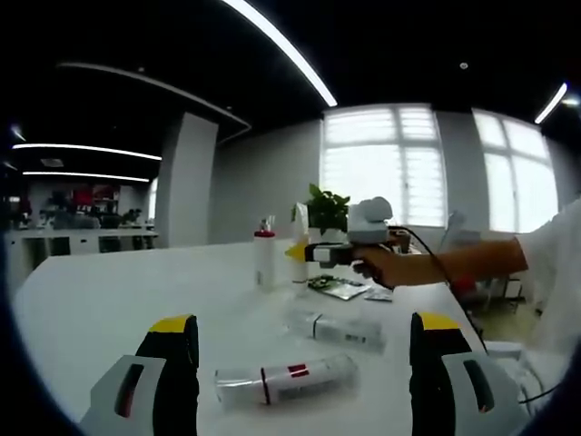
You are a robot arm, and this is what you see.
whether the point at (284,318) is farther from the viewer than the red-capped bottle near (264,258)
No
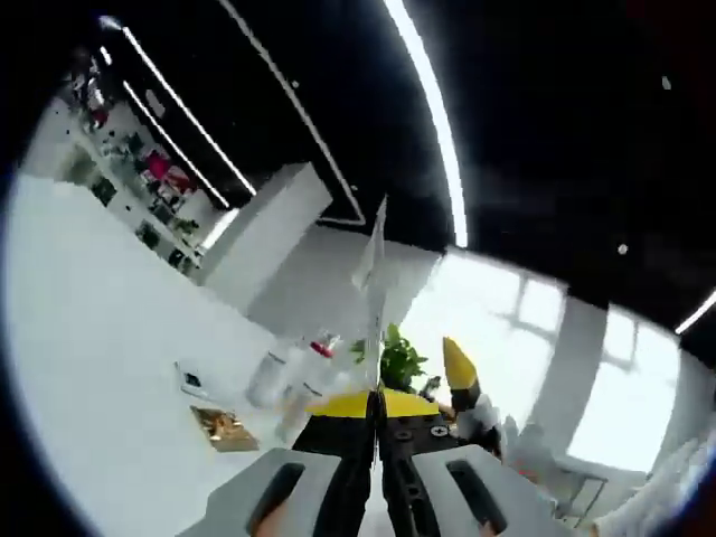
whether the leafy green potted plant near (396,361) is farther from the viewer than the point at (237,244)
No
